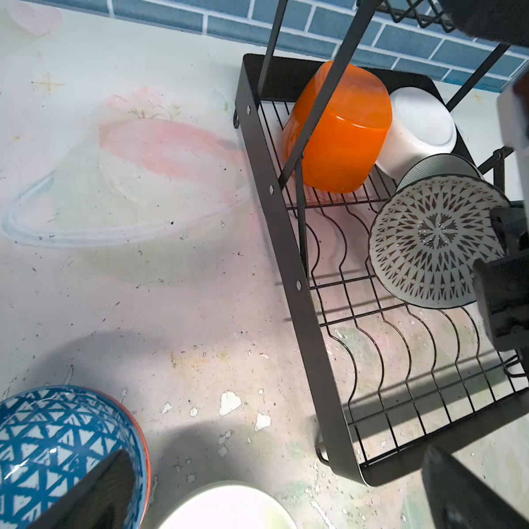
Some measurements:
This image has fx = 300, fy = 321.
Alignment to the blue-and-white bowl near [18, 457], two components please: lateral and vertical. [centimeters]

17.3 to the left and 9.9 down

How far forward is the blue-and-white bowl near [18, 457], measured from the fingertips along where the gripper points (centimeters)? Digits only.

6.6

